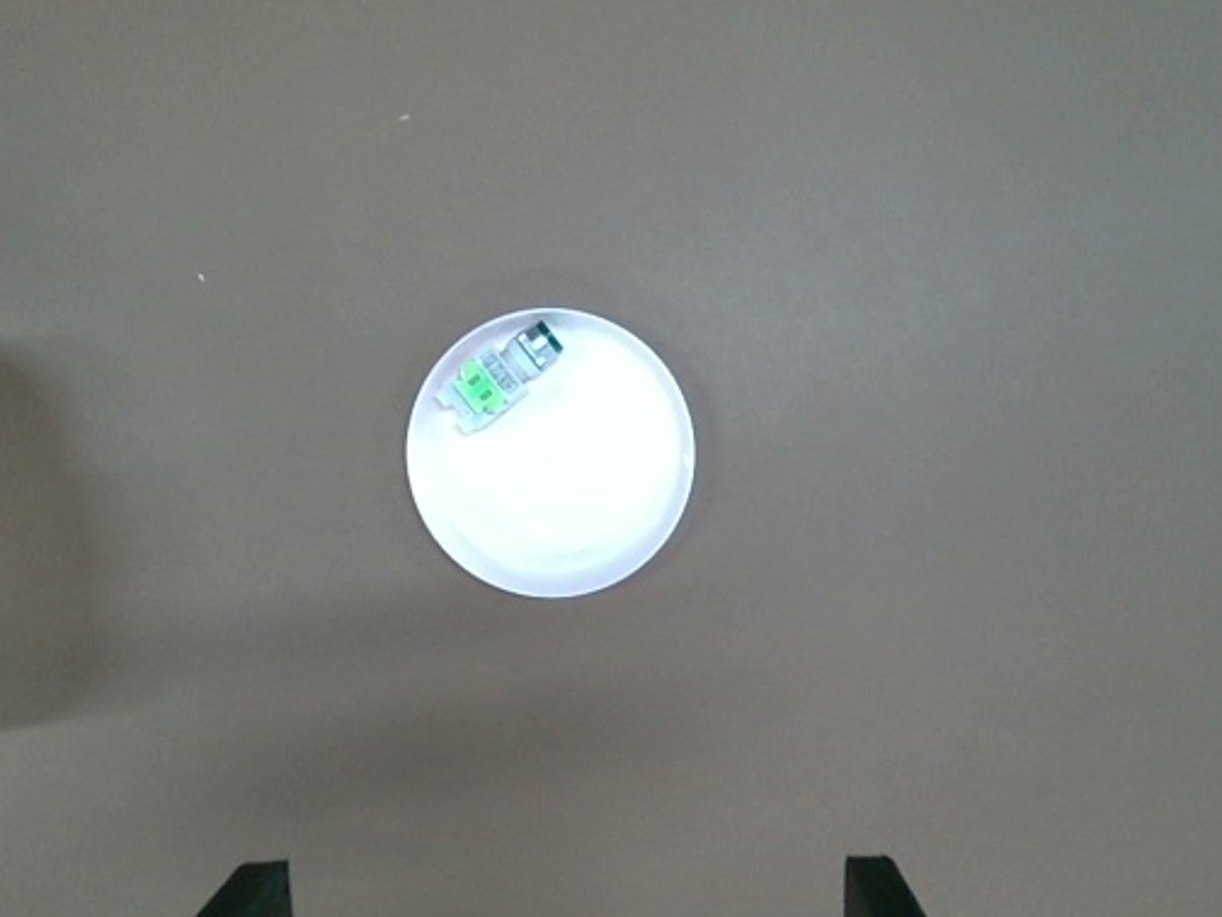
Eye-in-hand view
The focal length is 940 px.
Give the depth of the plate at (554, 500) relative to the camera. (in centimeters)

61.2 centimeters

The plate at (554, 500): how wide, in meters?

0.182 meters

